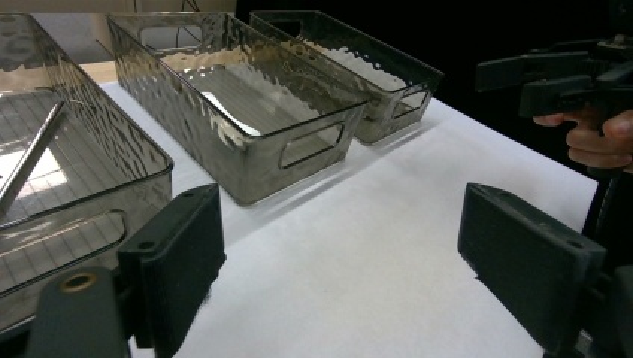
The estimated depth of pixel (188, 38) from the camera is 42.7 centimetres.
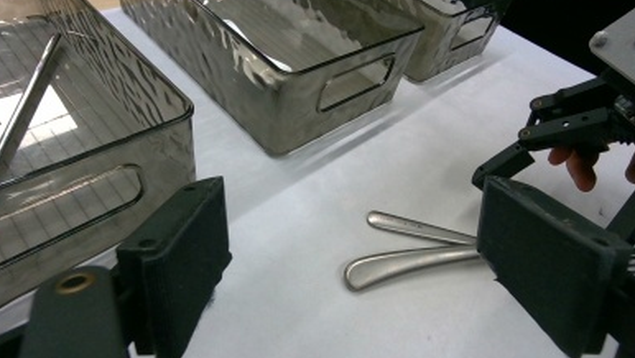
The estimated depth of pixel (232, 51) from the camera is 24.2 centimetres.
